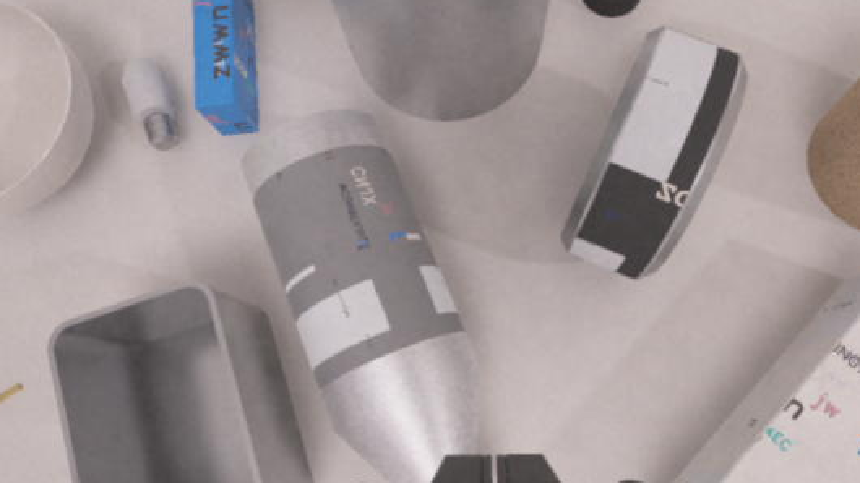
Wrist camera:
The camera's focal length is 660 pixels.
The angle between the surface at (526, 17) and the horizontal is 89°.
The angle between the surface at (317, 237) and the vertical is 77°.
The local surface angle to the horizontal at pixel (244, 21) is 90°.
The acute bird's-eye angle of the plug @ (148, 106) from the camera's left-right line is 68°.
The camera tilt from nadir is 15°.
